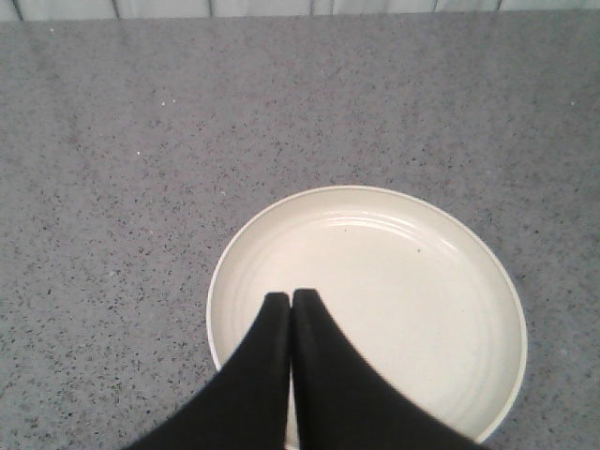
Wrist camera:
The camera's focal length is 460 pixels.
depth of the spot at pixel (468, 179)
Somewhere near 40.4 cm.

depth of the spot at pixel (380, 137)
Somewhere near 44.4 cm.

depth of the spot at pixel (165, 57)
Somewhere near 54.6 cm.

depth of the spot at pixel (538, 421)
Somewhere near 27.3 cm.

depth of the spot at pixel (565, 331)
Somewhere near 31.0 cm.

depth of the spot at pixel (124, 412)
Somewhere near 28.1 cm.

